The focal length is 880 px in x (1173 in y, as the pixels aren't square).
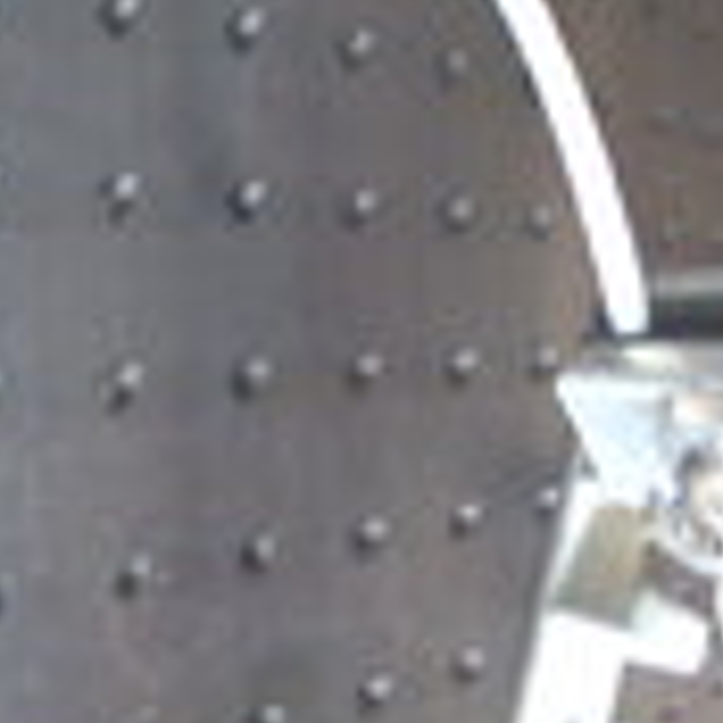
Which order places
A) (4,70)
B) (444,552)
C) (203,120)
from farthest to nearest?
(444,552) > (203,120) > (4,70)

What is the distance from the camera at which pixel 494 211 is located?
0.648ft

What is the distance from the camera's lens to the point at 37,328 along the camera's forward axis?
0.466 ft

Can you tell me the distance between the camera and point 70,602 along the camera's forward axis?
14.4 cm

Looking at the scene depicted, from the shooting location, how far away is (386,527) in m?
0.18

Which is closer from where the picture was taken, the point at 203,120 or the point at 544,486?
the point at 203,120

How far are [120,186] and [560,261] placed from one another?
0.353 ft

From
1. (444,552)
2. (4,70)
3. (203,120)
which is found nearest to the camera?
(4,70)

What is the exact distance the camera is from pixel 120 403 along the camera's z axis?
0.15 metres

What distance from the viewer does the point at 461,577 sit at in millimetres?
190

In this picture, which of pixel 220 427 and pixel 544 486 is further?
pixel 544 486

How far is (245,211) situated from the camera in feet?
0.54

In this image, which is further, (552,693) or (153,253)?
(552,693)

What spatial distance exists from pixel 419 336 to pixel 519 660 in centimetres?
6.3

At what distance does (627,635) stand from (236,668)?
0.08 meters

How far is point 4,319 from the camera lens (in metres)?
0.14

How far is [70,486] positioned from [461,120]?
10.3 centimetres

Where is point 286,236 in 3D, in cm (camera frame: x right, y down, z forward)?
(-1.4, -1.8, 16.8)

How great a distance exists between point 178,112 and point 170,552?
0.06 meters

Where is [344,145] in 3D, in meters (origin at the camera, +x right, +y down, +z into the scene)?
(-0.003, -0.033, 0.176)

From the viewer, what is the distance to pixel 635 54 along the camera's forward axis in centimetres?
22.7

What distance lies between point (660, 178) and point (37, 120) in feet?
0.54

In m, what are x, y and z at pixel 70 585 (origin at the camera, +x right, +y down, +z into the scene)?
(-0.050, 0.028, 0.144)
